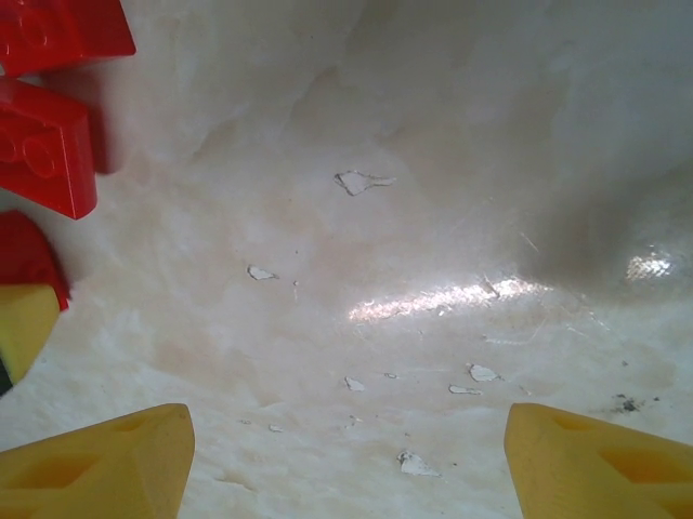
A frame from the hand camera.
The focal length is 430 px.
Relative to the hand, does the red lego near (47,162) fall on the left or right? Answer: Going by the photo, left.
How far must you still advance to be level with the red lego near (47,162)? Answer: About 0.066 meters along the axis.
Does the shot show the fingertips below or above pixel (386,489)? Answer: The fingertips appear above pixel (386,489) in the shot.
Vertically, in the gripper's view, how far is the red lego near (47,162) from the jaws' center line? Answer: A correction of 0.043 meters up.
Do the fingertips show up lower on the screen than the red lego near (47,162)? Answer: Yes.
